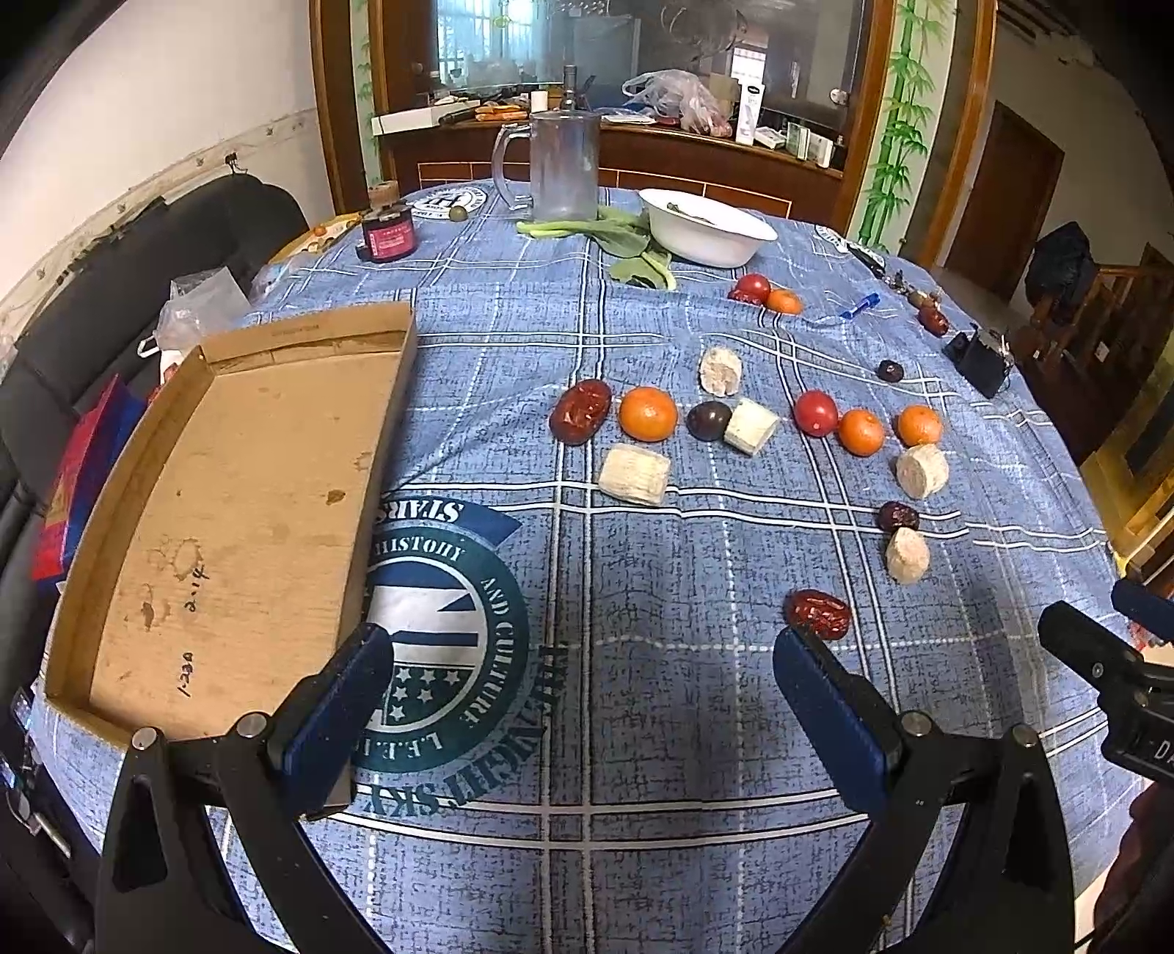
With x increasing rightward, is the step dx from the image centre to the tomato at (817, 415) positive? yes
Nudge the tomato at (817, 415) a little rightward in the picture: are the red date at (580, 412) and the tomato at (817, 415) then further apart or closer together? further apart
